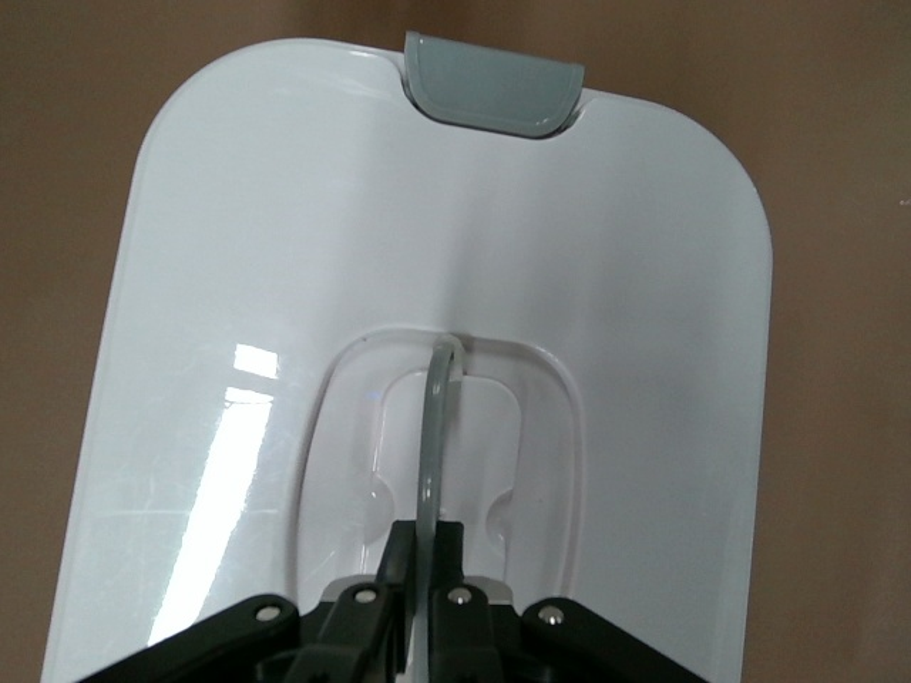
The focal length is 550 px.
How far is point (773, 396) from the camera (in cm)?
37.1
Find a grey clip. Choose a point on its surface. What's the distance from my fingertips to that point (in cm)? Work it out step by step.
Where the fingertips would meet: pixel (425, 556), depth: about 16.4 cm
Grey clip: pixel (473, 86), depth: about 19.2 cm
Forward = object depth - fingertip depth = 19.2 - 16.4 = 2.8 cm
Right of the fingertips: about 1.5 cm
Down from the fingertips: about -15.4 cm
Total distance = sqrt(forward^2 + right^2 + down^2) = sqrt(2.8^2 + 1.5^2 + (-15.4)^2) = 15.7 cm
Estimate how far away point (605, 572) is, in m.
0.191
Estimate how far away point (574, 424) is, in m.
0.200
